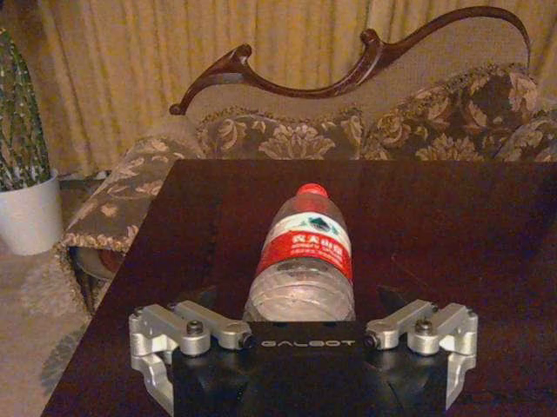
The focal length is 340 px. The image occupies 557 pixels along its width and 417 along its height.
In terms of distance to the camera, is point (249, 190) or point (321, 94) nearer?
point (249, 190)

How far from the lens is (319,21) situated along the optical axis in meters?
1.917

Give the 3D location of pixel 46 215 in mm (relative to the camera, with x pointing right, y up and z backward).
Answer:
(-1071, -12, -1564)

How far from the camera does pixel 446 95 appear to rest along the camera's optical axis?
4.573 feet

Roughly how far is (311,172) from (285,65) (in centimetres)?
174.8

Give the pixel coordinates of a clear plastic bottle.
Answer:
(304, 265)

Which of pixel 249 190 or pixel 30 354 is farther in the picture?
pixel 30 354

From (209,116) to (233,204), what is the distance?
1.069 meters

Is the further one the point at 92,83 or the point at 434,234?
the point at 92,83

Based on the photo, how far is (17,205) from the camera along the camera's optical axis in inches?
57.16

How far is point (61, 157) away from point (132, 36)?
0.880m

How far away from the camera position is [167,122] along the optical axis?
4.855 feet

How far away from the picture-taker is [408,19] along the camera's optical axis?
6.359 ft

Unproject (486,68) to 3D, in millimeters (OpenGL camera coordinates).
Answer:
(843, 587, -1377)

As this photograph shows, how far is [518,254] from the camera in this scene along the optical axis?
1.042 feet

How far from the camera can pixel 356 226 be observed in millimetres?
353

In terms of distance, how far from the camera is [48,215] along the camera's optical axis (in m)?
1.575

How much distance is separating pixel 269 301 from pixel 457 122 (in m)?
1.488
